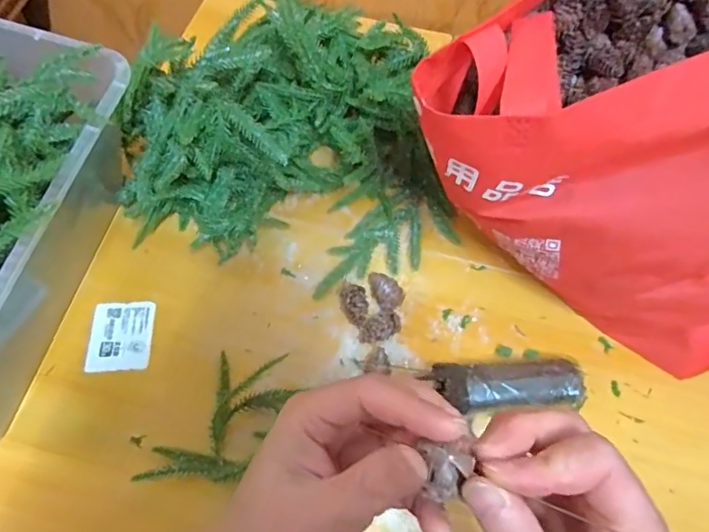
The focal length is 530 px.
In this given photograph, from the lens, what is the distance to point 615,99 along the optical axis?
277 mm

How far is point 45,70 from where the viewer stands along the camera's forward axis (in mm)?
393

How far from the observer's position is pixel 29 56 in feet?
1.294

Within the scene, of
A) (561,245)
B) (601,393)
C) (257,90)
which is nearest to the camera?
(561,245)

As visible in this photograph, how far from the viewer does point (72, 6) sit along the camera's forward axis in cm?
71.8

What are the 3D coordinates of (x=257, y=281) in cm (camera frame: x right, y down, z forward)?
(-8.4, 1.4, 45.7)

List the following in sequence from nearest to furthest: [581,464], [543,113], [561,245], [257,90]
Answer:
[581,464] → [543,113] → [561,245] → [257,90]

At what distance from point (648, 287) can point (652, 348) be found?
3.19 inches

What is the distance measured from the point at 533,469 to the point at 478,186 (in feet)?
0.628

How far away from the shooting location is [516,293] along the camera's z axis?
45.5 centimetres

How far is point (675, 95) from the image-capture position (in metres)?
0.287

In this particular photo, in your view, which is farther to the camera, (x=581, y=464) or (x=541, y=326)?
(x=541, y=326)

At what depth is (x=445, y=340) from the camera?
0.436 meters

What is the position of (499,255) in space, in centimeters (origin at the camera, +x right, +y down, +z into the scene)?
(13.0, -1.0, 47.2)

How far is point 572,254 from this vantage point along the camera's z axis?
37.8 cm

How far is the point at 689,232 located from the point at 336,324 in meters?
0.262

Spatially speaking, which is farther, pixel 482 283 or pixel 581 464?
pixel 482 283

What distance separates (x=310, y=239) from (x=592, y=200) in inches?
9.38

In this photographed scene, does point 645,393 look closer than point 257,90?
Yes

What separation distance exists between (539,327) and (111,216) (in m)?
0.386

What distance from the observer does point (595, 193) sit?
33.7 centimetres

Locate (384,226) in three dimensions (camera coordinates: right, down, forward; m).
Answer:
(0.027, -0.036, 0.482)
